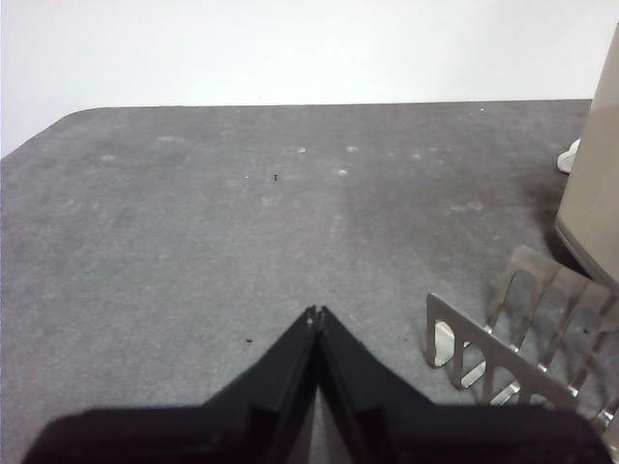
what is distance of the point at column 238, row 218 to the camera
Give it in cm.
42.2 cm
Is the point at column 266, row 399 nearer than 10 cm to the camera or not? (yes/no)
yes
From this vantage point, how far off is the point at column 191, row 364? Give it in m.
0.271 m
